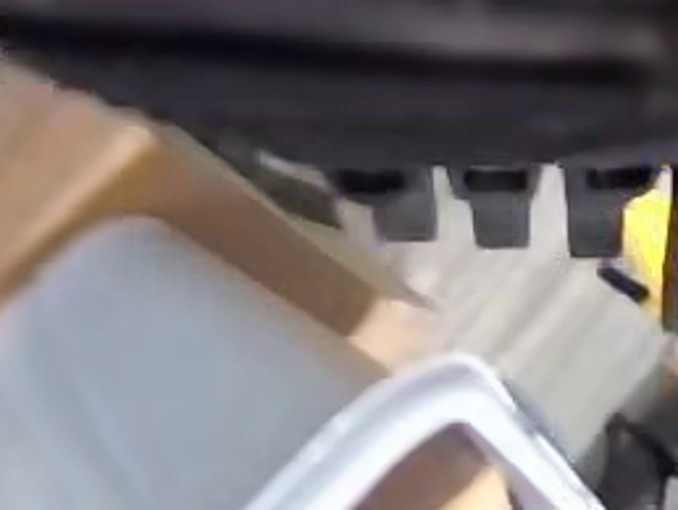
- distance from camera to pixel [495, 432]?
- Roughly 15.8 inches from the viewpoint.
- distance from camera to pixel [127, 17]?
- Roughly 2.3 inches from the viewpoint.
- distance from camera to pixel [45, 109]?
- Roughly 24.5 inches from the viewpoint.
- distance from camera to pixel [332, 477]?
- Roughly 14.2 inches from the viewpoint.
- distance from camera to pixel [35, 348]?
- Roughly 21.1 inches from the viewpoint.
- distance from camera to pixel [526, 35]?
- Roughly 2.0 inches from the viewpoint.
